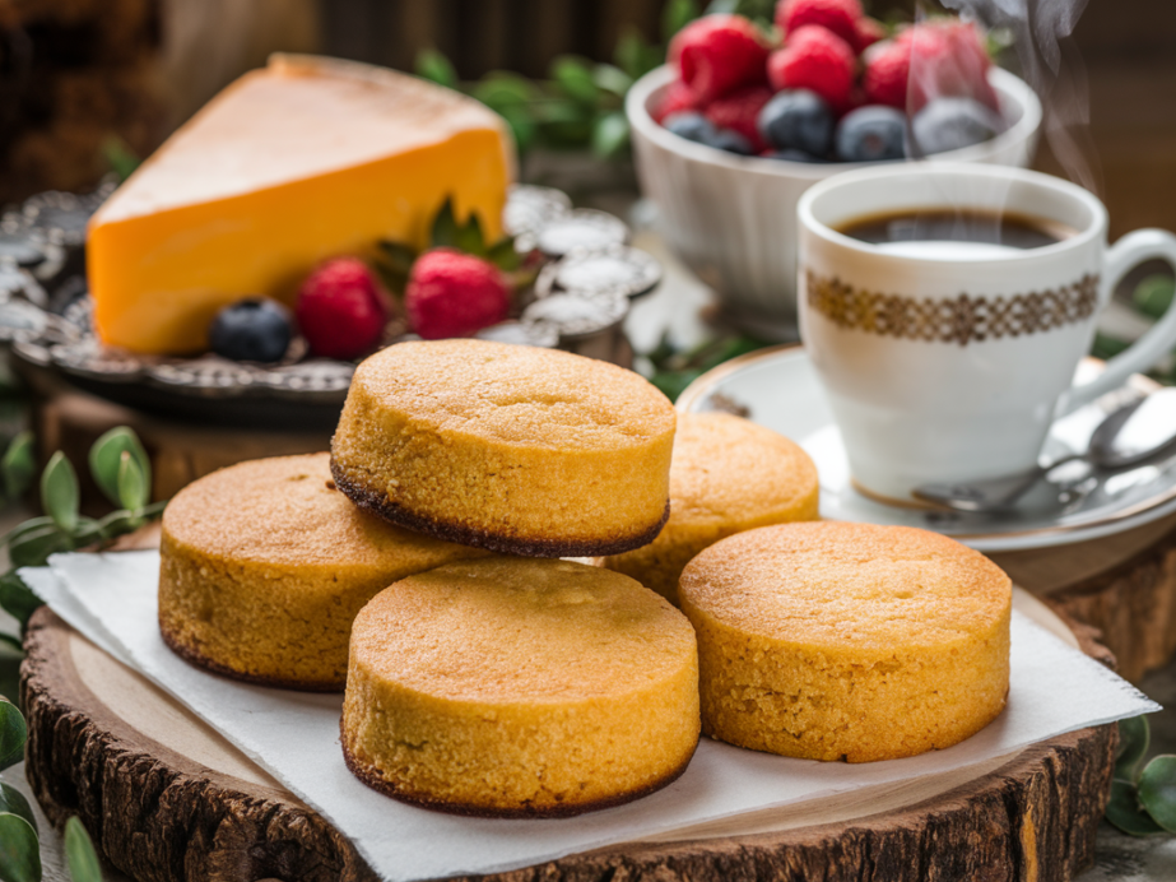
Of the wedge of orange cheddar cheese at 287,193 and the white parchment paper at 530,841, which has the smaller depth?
the white parchment paper

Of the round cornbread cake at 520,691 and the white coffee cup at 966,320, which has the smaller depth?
the round cornbread cake

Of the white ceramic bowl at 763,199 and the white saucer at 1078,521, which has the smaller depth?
the white saucer

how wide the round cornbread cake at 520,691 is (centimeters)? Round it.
7 cm

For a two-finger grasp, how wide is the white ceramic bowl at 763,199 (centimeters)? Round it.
12 cm

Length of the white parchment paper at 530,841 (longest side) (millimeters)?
238 mm

